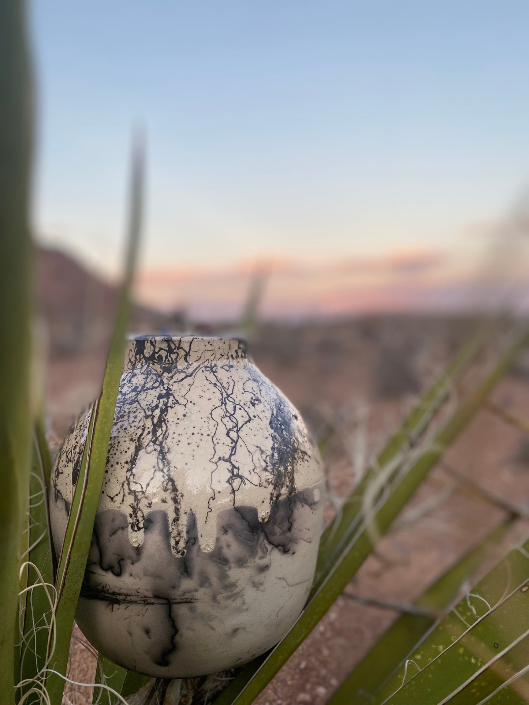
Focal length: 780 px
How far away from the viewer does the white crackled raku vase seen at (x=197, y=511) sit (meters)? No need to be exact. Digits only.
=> 0.43
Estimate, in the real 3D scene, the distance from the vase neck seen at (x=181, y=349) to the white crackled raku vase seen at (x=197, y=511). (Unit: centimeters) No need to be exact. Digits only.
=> 10
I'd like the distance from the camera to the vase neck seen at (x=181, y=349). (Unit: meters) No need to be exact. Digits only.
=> 0.47
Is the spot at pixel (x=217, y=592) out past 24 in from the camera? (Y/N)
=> N
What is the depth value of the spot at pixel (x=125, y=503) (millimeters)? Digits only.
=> 429
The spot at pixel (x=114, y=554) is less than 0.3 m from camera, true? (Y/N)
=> N
